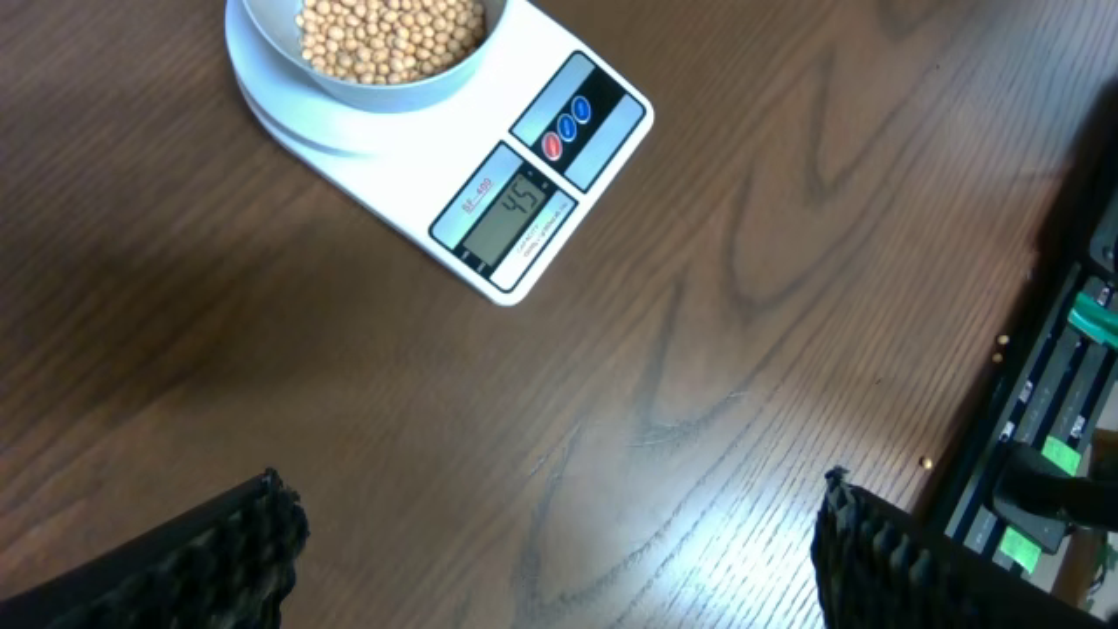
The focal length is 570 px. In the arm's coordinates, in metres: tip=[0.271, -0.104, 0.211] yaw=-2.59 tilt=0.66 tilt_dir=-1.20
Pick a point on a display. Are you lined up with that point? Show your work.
Display: pixel (514, 208)
Spot straight below the gripper: (505, 451)
Offset right in the picture ≈ 0.000 m
Offset up in the picture ≈ 0.132 m
Picture right, in the arm's axes = (cos(yaw), sin(yaw)) = (cos(-2.59), sin(-2.59)) = (-0.852, -0.524)
Picture up, in the arm's axes = (-sin(yaw), cos(yaw)) = (0.524, -0.852)
Move = offset right × picture right + offset up × picture up = 0.000 × (-0.852, -0.524) + 0.132 × (0.524, -0.852) = (0.069, -0.112) m
New position = tip + move = (0.271, -0.104) + (0.069, -0.112) = (0.340, -0.216) m
Length of the move = √(0.069² + (-0.112)²) = 0.132 m
Lined up (within 0.02 m)? 0.132 ≥ 0.02, so no
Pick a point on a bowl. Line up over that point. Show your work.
Bowl: pixel (386, 98)
Spot straight below the gripper: (505, 451)
Offset right in the picture ≈ -0.061 m
Offset up in the picture ≈ 0.160 m
Picture right, in the arm's axes = (cos(yaw), sin(yaw)) = (cos(-2.59), sin(-2.59)) = (-0.852, -0.524)
Picture up, in the arm's axes = (-sin(yaw), cos(yaw)) = (0.524, -0.852)
Move = offset right × picture right + offset up × picture up = -0.061 × (-0.852, -0.524) + 0.160 × (0.524, -0.852) = (0.136, -0.104) m
New position = tip + move = (0.271, -0.104) + (0.136, -0.104) = (0.407, -0.208) m
Length of the move = √(0.136² + (-0.104)²) = 0.171 m
Lined up to begin with (within 0.02 m)? 0.171 ≥ 0.02, so no
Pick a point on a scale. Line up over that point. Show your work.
Scale: pixel (483, 172)
Spot straight below the gripper: (505, 451)
Offset right in the picture ≈ -0.018 m
Offset up in the picture ≈ 0.150 m
Picture right, in the arm's axes = (cos(yaw), sin(yaw)) = (cos(-2.59), sin(-2.59)) = (-0.852, -0.524)
Picture up, in the arm's axes = (-sin(yaw), cos(yaw)) = (0.524, -0.852)
Move = offset right × picture right + offset up × picture up = -0.018 × (-0.852, -0.524) + 0.150 × (0.524, -0.852) = (0.094, -0.118) m
New position = tip + move = (0.271, -0.104) + (0.094, -0.118) = (0.365, -0.222) m
Length of the move = √(0.094² + (-0.118)²) = 0.151 m
Lined up to begin with (within 0.02 m)? 0.151 ≥ 0.02, so no
